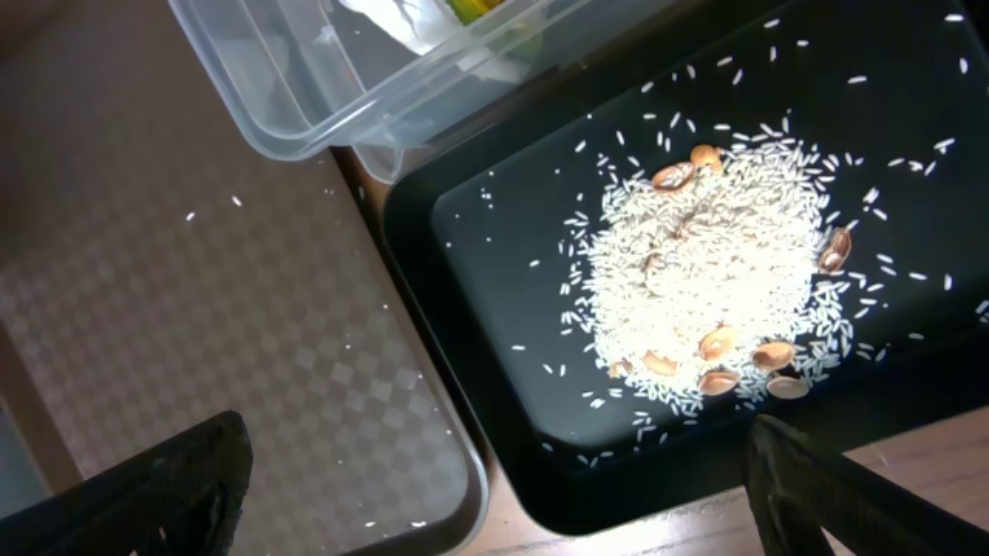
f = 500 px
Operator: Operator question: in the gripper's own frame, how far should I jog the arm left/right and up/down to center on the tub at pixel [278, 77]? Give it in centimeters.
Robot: left by 9.2 cm, up by 6.0 cm
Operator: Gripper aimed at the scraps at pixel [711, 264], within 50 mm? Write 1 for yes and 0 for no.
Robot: 0
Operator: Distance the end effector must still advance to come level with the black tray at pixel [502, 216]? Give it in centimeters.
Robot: about 17.4 cm
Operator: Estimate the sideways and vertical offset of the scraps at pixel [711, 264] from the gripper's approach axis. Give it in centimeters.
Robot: right by 10.4 cm, down by 2.3 cm
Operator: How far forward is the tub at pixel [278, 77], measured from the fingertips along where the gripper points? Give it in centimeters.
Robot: about 15.8 cm
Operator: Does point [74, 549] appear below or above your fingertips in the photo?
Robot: below
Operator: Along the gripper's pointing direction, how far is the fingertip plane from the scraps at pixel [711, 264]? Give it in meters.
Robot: about 0.147 m
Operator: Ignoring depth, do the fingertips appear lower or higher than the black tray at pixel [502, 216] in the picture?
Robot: lower
